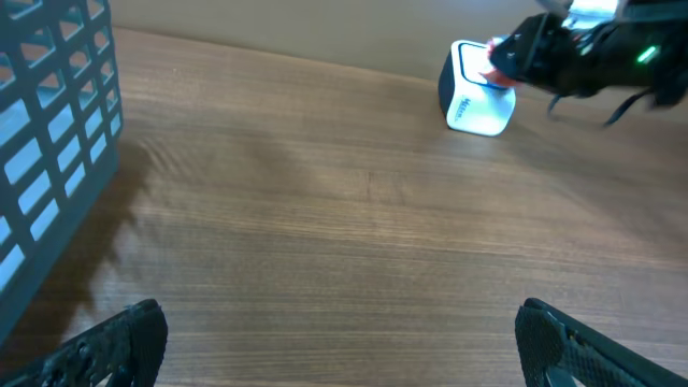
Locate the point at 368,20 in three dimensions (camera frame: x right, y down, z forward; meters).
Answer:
(0.036, -0.272, 0.546)

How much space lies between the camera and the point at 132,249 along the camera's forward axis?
0.259 m

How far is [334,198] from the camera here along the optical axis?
34.3 centimetres

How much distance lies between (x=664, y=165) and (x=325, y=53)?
22.53 inches

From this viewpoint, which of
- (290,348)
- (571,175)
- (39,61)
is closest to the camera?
(39,61)

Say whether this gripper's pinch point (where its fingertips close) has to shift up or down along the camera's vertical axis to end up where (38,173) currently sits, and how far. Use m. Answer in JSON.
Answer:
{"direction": "up", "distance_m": 0.045}

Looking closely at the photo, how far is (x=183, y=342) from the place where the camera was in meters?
0.219

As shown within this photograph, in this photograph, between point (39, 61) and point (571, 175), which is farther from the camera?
point (571, 175)

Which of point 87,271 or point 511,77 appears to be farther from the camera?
point 511,77

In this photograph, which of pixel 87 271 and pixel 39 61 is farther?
pixel 87 271

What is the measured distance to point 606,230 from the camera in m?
0.393

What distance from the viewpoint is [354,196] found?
0.352 m

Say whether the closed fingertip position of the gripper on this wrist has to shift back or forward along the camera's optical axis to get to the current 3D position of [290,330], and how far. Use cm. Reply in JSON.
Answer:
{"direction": "forward", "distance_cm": 14.3}

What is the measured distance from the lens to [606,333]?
0.946ft

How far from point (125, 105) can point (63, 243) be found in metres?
0.200

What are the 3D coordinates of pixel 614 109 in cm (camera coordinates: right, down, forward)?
(52.4, -16.6, 67.1)

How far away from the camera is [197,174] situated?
0.329 meters

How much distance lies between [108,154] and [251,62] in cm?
29.9

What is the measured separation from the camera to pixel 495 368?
0.813 ft

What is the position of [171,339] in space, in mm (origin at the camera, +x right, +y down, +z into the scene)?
(-109, 91, 218)

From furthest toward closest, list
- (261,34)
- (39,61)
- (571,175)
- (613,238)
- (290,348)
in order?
(261,34)
(571,175)
(613,238)
(290,348)
(39,61)

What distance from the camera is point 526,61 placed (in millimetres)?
359

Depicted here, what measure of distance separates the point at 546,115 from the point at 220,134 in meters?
0.535

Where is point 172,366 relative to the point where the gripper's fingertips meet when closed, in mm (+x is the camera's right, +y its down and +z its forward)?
(-103, 69, 112)

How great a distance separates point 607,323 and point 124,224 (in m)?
0.411

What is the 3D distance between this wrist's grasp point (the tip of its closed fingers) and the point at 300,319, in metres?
0.163

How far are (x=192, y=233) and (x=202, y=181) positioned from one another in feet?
0.208
